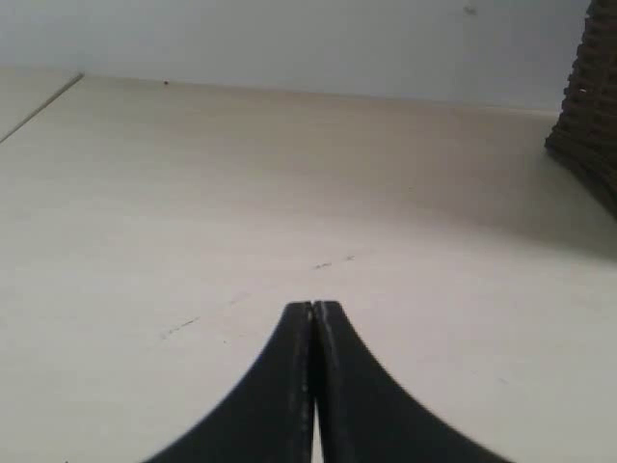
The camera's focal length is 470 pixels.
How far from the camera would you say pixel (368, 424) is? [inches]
Close to 2.6 inches.
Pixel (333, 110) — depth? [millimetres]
I'd estimate 624 millimetres.
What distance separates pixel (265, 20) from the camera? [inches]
About 24.1 inches.
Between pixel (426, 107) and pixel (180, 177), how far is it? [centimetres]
That's roughly 35.2 centimetres.
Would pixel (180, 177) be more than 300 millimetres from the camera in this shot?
Yes.
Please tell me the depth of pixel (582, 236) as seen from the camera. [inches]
The camera is 17.0 inches from pixel (582, 236).
